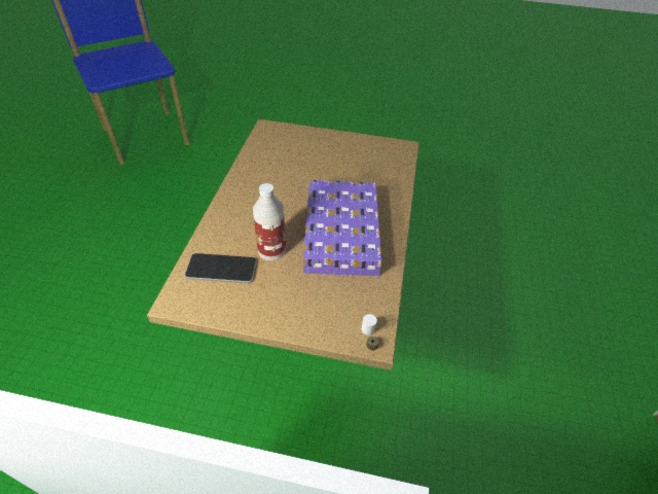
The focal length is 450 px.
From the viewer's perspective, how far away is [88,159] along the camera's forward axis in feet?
8.433

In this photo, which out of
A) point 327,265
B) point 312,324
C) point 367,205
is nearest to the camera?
point 312,324

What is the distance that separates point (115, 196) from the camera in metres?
2.369

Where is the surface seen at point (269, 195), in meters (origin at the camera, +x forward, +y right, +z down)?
(0.956, -0.125, -0.110)

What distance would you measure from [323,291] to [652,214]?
223.7cm

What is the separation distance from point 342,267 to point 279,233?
0.165 meters

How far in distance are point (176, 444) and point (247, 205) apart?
856 millimetres

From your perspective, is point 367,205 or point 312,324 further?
point 367,205

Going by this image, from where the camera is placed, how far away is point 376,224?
109.7 centimetres

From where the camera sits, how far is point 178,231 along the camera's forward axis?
7.262 ft

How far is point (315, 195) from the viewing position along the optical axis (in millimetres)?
1163

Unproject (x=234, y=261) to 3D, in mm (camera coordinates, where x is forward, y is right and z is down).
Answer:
(1064, -221, 35)

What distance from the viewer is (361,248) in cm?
104.3

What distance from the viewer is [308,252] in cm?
102.9

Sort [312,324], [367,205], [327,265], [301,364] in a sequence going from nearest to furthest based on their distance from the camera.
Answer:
[312,324] < [327,265] < [367,205] < [301,364]

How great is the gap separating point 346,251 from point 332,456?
0.855m

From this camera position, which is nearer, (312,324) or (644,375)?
(312,324)

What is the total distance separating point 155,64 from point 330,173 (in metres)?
1.607

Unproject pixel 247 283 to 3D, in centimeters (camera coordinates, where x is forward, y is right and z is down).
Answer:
(103.0, -18.6, 8.3)

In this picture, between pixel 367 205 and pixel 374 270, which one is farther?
pixel 367 205

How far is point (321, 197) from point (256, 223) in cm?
22.2

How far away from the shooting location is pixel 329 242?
105.3 cm

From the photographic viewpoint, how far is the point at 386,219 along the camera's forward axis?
1.188 meters
